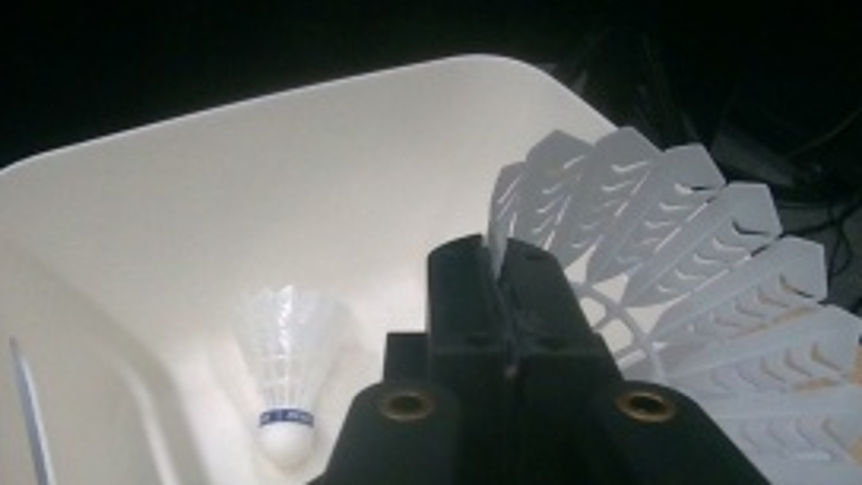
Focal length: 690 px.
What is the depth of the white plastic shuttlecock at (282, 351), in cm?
32.4
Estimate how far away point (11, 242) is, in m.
0.271
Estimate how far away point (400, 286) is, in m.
0.420
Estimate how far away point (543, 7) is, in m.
1.525
